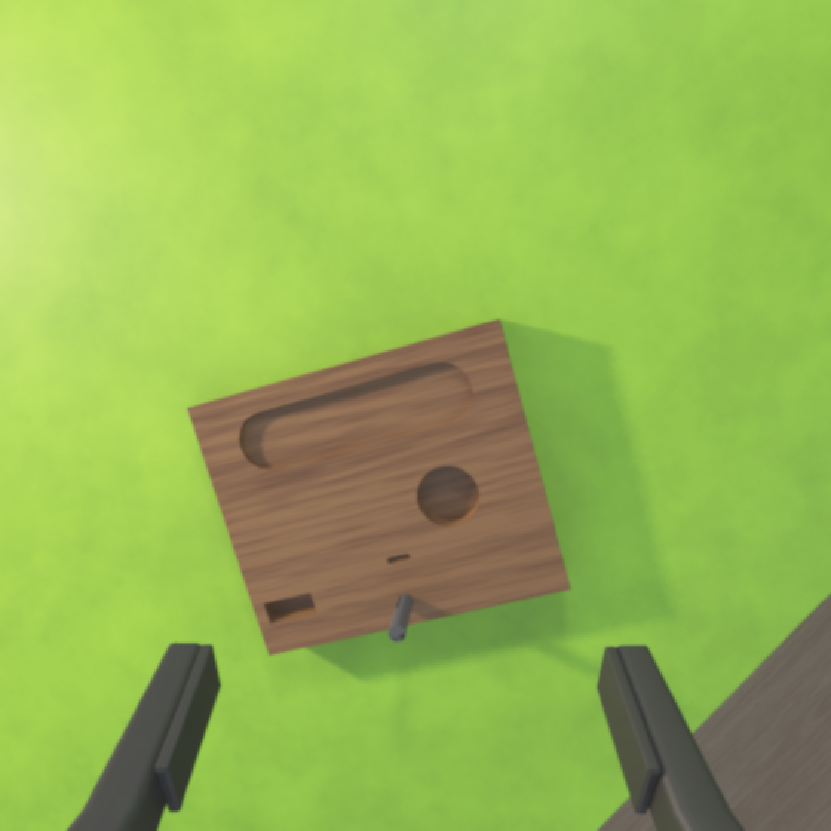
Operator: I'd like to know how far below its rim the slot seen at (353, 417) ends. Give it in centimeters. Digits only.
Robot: 0.6
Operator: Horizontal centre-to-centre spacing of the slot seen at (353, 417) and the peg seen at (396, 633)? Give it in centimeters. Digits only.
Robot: 11.2
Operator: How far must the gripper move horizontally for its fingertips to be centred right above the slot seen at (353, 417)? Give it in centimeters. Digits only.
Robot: 5.7
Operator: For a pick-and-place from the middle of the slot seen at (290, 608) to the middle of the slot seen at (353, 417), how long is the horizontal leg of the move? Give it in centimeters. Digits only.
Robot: 12.3
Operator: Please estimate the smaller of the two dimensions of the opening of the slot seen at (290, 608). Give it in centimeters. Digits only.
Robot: 1.3
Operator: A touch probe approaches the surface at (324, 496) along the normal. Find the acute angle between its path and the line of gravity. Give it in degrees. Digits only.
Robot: 0
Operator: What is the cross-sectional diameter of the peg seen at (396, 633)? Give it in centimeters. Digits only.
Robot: 0.9
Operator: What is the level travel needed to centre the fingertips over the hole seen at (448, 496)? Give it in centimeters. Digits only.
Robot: 3.4
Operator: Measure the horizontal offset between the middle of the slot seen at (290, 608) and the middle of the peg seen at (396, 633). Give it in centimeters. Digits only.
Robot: 7.0
